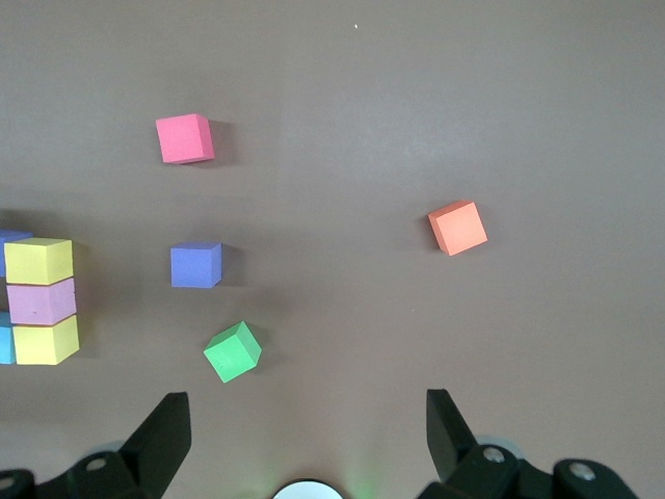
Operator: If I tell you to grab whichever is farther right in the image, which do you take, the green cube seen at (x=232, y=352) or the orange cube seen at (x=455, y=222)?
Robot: the orange cube
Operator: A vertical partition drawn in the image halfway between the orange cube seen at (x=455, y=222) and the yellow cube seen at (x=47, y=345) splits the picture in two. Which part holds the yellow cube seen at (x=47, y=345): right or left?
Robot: left
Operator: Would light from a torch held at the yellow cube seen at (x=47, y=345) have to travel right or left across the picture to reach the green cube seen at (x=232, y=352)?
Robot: right
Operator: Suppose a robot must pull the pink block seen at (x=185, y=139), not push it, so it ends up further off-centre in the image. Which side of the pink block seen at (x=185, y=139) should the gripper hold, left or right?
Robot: left
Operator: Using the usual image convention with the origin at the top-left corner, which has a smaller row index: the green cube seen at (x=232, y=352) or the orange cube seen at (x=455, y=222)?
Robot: the orange cube
